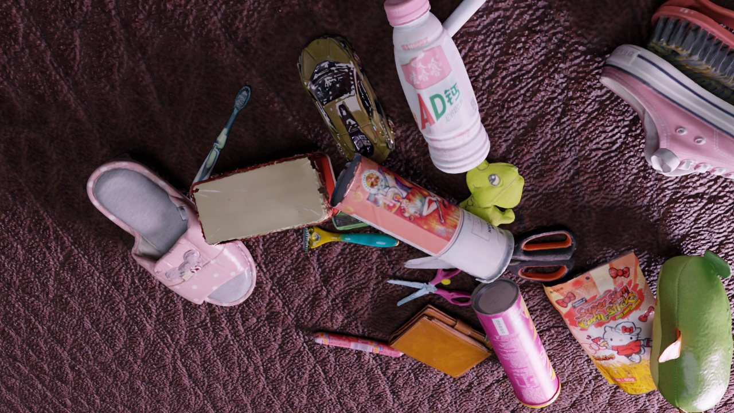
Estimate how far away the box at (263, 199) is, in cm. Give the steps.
Edge pixels: (198, 215), (335, 182)
Actual span across the line of sight: about 17.2 cm
Span in the image = sqrt((335 - 198)^2 + (215 - 182)^2) = 141 px
Focal length: about 530 px
Distance from the camera = focal length * actual span / span in the image = 530 * 17.2 / 141 = 64.7 cm
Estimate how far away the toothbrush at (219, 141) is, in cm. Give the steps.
Edge pixels: (248, 86), (200, 181)
Actual span across the line of sight: about 13.3 cm
Span in the image = sqrt((248 - 200)^2 + (181 - 86)^2) = 106 px
Distance from the camera = focal length * actual span / span in the image = 530 * 13.3 / 106 = 66.5 cm
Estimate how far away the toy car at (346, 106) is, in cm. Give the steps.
Edge pixels: (314, 39), (382, 162)
Actual span across the line of sight: about 15.9 cm
Span in the image = sqrt((382 - 314)^2 + (162 - 39)^2) = 141 px
Distance from the camera = focal length * actual span / span in the image = 530 * 15.9 / 141 = 59.8 cm
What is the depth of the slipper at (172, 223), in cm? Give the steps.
Edge pixels: (93, 172), (246, 299)
Actual span across the line of sight: about 26.5 cm
Span in the image = sqrt((246 - 93)^2 + (299 - 172)^2) = 199 px
Distance from the camera = focal length * actual span / span in the image = 530 * 26.5 / 199 = 70.6 cm
